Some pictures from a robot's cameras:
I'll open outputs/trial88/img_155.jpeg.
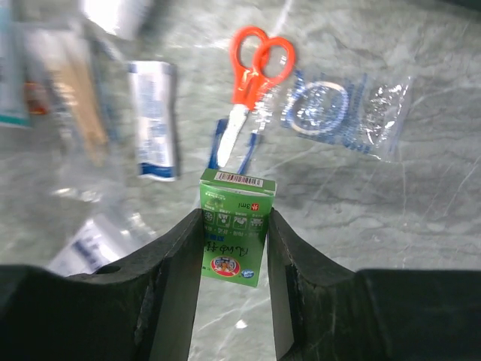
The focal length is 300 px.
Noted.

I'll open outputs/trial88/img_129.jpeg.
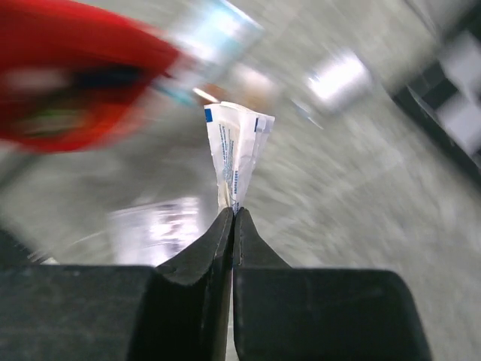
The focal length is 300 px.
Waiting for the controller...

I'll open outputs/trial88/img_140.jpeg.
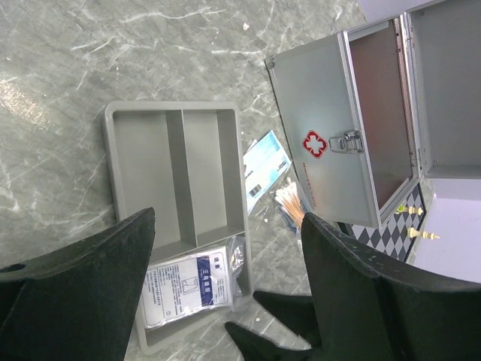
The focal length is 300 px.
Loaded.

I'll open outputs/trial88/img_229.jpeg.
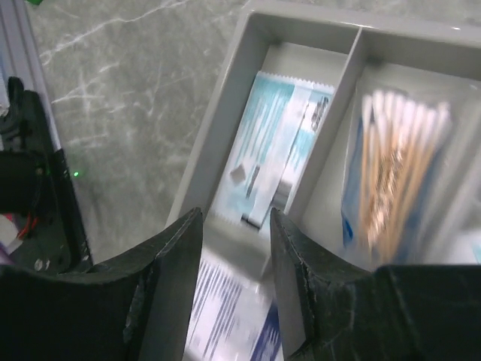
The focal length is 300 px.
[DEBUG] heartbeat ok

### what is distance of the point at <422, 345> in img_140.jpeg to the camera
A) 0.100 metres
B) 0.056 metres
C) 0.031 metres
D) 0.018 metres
B)

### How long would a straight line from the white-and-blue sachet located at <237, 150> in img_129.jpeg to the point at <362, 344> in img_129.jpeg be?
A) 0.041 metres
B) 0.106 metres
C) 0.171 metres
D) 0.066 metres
B)

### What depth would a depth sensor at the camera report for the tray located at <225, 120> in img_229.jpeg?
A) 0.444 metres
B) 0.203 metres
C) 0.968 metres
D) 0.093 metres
B)

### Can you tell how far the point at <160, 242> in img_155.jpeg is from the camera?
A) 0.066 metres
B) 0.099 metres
B)

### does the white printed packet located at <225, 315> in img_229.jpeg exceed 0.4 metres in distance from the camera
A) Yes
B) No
B)

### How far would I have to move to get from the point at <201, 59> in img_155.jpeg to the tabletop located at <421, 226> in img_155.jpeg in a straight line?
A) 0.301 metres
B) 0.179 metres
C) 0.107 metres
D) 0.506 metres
B)

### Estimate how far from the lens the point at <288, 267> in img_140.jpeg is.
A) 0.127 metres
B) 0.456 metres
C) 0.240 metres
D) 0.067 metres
B)

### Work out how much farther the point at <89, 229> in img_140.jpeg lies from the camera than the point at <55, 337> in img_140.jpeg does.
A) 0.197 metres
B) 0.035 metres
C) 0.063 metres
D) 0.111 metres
A)

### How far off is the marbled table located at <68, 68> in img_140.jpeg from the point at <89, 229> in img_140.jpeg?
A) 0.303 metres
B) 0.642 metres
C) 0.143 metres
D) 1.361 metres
C)

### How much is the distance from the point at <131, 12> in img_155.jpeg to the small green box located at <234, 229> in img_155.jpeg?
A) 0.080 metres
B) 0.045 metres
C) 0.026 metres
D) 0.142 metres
D)

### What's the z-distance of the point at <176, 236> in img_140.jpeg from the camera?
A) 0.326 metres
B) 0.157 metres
A)

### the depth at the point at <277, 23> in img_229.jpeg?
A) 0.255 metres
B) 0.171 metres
B)

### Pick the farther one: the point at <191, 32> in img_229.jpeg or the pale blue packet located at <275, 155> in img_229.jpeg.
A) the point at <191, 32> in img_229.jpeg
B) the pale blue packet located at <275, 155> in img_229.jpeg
A)

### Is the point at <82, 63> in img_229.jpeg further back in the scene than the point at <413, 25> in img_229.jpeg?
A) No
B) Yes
B)

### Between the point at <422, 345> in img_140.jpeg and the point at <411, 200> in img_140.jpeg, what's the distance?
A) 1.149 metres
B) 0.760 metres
B)

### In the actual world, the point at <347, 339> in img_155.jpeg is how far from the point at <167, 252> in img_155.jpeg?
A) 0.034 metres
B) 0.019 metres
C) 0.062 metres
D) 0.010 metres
C)

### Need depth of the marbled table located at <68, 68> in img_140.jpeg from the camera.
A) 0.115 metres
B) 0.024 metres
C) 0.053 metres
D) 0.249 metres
D)

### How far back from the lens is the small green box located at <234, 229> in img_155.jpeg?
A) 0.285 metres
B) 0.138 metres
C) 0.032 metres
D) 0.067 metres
B)

